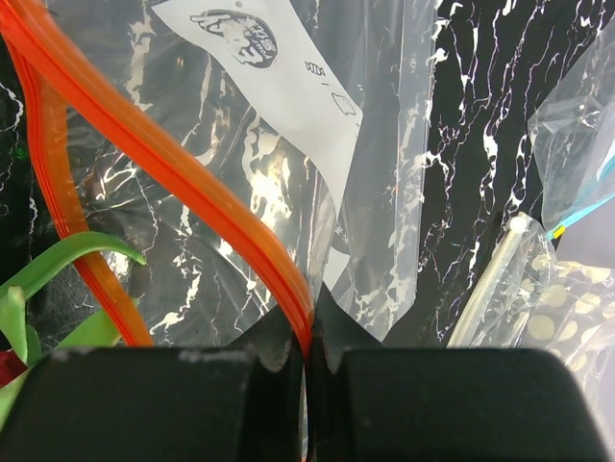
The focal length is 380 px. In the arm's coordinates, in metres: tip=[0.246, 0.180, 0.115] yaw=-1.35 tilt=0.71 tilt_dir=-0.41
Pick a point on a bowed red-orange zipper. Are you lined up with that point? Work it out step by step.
Bowed red-orange zipper: pixel (183, 182)
Spot straight below the gripper: (231, 218)
Offset right in the image ≈ -0.047 m
Offset up in the image ≈ 0.051 m
Image right, in the arm's axes = (cos(yaw), sin(yaw)) = (cos(-1.35), sin(-1.35)) = (0.219, -0.976)
Image up, in the arm's axes = (-sin(yaw), cos(yaw)) = (0.976, 0.219)
Move = offset right · image right + offset up · image up = -0.047 · (0.219, -0.976) + 0.051 · (0.976, 0.219) = (0.039, 0.057) m
Goal = tip + move = (0.246, 0.180) + (0.039, 0.057) = (0.285, 0.237) m
Length of the move = √(0.039² + 0.057²) = 0.069 m
Lined up (within 0.02 m)? 0.069 ≥ 0.02, so no
